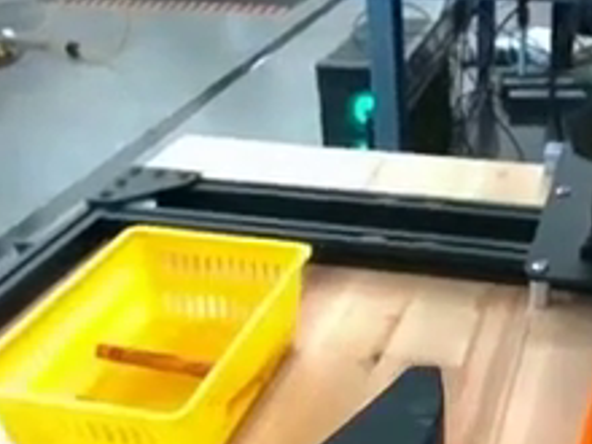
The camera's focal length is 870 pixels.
**Tell me how far into the scene the spot at x=170, y=324 sits, measured from the camera. Use m.**
0.53 m.

**hey which is further back, the spot at x=286, y=103 or the spot at x=437, y=108**
The spot at x=286, y=103.

**How far is the spot at x=238, y=388 from me, looking through this camera, in m?**
0.43 m.

